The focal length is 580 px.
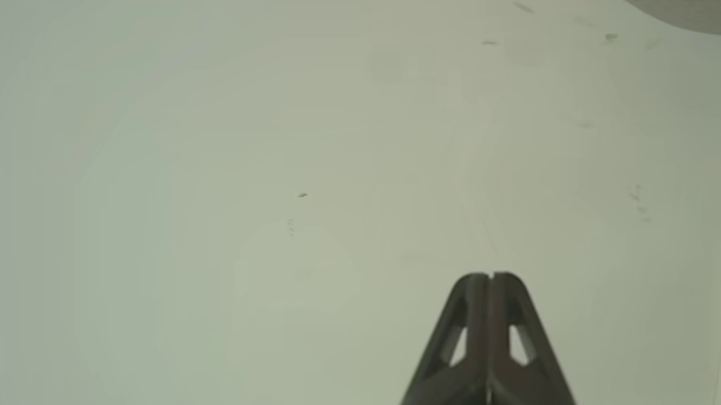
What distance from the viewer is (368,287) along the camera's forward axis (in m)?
0.689

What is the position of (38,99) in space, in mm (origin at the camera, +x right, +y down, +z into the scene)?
(-304, -96, 660)

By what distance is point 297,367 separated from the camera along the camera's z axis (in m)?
0.733

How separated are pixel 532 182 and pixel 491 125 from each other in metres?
0.078

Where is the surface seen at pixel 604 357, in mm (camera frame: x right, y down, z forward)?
(308, 197, 677)

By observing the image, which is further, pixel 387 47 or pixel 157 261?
pixel 157 261

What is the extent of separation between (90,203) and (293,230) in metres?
0.206

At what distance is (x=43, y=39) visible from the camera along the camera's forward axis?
0.642 m

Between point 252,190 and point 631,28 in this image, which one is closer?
point 631,28

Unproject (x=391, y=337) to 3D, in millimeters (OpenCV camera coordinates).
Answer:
(36, 165, 705)

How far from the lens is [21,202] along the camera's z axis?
0.694 m

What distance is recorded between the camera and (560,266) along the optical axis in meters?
0.648

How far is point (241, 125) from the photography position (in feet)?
2.129

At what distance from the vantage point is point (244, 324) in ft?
2.367

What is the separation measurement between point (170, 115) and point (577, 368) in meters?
0.546

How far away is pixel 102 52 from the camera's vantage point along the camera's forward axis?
0.641m

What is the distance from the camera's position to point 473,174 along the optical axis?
0.630 m

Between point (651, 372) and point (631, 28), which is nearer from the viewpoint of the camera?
point (631, 28)

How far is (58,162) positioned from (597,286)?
1.955 feet

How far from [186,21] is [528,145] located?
1.161 feet

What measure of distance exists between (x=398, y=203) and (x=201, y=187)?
20.6cm
